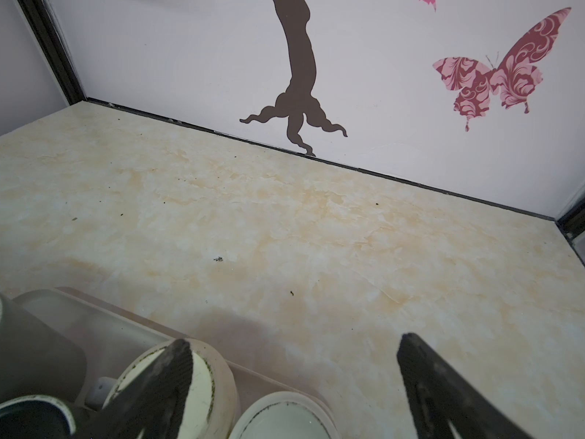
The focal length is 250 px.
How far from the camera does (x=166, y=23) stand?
1.629 feet

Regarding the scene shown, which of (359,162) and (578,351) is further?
(359,162)

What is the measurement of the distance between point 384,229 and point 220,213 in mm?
279

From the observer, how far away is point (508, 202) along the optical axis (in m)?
0.531

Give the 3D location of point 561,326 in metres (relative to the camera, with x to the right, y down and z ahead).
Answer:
(0.363, 0.135, 0.335)

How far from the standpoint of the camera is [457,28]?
38.7cm

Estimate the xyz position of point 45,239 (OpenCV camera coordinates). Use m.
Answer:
(-0.345, 0.026, 0.346)

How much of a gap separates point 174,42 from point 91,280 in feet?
1.550

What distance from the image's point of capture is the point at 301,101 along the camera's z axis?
20.66 inches

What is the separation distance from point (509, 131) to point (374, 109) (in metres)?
0.253

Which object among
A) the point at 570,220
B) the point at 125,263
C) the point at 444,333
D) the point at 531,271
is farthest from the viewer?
the point at 570,220

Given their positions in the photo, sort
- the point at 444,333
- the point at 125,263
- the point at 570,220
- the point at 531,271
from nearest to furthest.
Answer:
the point at 444,333 < the point at 125,263 < the point at 531,271 < the point at 570,220

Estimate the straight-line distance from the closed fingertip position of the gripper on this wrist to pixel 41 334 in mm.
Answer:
216

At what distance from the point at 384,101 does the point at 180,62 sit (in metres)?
0.452

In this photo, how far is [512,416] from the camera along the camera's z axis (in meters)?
0.263

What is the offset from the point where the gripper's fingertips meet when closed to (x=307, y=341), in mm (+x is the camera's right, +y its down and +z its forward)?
(18, 86, 196)

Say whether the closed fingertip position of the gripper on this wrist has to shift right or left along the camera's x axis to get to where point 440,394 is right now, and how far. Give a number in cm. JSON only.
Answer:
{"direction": "right", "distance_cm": 4.3}

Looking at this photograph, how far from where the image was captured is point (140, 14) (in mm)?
499

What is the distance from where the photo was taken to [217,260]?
0.352m

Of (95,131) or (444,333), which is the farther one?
(95,131)

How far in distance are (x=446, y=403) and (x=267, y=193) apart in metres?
0.407

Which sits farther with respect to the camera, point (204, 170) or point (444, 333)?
point (204, 170)

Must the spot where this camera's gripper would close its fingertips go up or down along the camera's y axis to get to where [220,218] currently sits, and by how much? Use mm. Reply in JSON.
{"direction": "up", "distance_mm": 48}

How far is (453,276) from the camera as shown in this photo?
1.224 ft

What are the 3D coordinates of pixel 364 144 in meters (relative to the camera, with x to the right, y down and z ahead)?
(0.161, -0.158, 0.543)

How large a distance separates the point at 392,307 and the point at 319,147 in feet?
1.199

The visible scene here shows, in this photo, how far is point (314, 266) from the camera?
0.361 meters
